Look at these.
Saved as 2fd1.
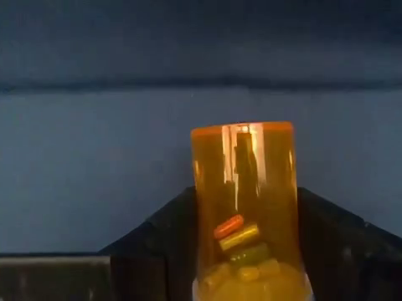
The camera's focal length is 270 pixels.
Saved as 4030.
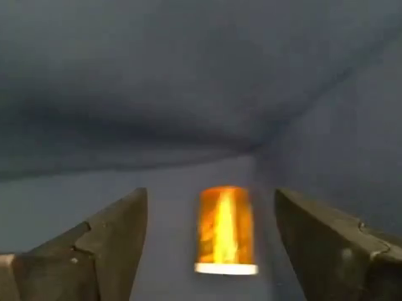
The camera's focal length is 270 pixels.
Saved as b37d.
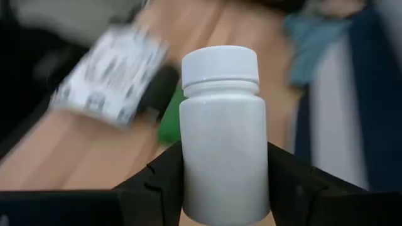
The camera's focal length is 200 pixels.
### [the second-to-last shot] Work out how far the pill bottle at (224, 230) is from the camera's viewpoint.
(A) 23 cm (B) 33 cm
A

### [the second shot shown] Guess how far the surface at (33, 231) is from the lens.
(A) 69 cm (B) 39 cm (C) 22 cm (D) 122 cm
C

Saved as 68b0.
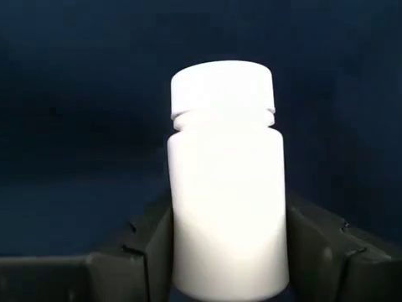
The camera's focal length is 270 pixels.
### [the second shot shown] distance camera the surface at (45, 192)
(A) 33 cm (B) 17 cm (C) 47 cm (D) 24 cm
D

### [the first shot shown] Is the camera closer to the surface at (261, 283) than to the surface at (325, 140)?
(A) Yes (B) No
A

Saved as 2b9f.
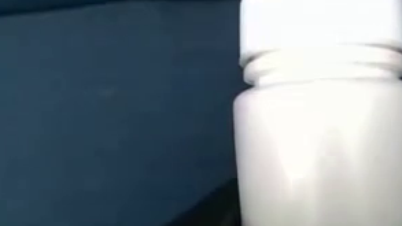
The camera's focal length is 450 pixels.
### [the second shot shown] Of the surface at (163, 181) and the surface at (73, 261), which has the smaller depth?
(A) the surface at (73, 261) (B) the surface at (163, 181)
A

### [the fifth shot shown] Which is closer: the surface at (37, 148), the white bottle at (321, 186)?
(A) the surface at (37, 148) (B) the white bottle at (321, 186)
B

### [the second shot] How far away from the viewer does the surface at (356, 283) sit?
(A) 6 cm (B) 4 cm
A

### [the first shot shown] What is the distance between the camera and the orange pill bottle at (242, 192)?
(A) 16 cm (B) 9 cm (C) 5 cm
B

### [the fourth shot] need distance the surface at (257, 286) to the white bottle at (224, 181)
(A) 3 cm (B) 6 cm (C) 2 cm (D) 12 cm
A

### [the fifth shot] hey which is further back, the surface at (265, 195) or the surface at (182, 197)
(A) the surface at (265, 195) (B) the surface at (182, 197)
B

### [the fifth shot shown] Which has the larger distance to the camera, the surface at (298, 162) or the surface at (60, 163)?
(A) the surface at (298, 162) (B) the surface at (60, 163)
B

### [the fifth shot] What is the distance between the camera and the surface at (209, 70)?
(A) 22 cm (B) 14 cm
B

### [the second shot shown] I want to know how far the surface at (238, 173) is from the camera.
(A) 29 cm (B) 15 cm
A

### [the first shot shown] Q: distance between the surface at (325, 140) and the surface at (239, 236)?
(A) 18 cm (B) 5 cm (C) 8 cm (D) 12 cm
C

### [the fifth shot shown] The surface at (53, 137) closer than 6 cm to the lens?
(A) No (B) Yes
A

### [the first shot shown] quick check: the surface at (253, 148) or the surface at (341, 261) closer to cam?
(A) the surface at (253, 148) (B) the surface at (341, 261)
B

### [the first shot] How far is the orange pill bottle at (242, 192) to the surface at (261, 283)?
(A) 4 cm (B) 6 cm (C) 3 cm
C

